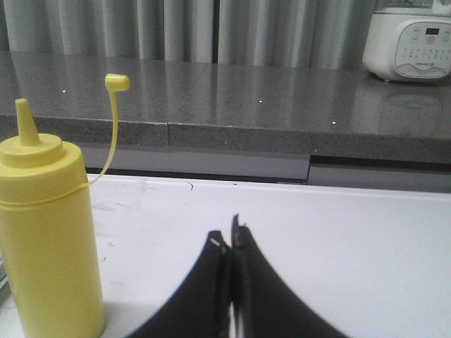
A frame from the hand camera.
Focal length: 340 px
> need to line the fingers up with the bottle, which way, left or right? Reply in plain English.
Left for the bottle.
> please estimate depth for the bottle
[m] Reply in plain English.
Its depth is about 0.229 metres.
